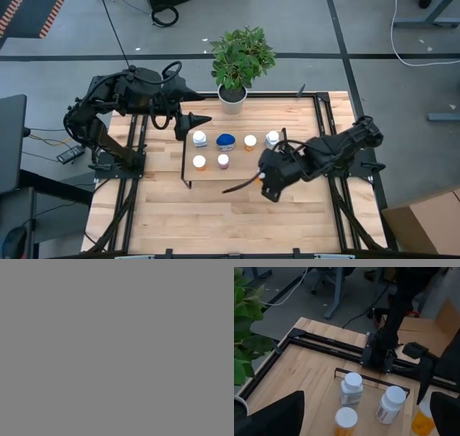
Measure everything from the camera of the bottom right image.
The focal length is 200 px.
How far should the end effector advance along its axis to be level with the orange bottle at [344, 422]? 23.7 centimetres forward.
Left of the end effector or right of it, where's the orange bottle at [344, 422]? Looks like left.
